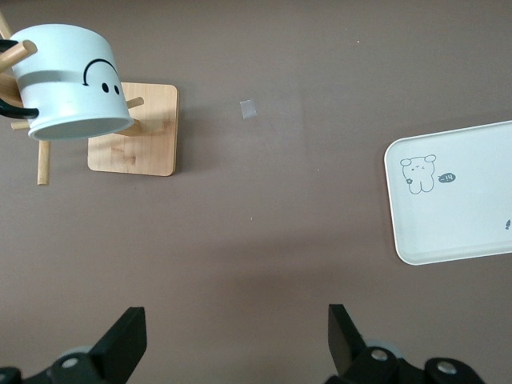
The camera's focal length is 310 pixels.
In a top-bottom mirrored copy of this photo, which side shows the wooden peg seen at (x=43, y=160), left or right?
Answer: left
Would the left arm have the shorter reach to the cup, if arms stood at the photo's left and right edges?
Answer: yes
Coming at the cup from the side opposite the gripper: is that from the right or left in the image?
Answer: left
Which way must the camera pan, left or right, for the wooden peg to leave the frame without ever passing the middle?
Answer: right
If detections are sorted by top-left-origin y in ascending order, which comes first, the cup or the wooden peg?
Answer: the cup
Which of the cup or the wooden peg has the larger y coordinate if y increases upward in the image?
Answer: the cup
